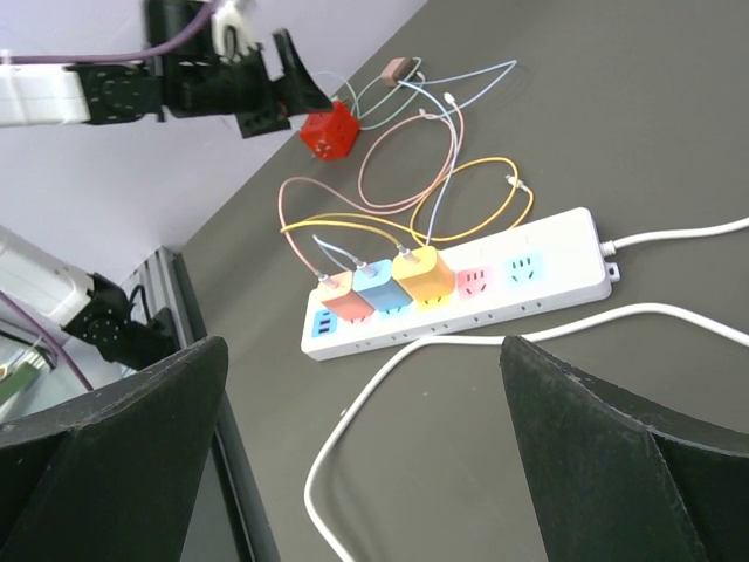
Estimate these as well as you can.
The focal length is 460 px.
With respect to the fingertips, the yellow plug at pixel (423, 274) shows up on the right side of the frame.
With respect to the white power strip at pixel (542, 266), the fingertips show up on the left side of the frame.
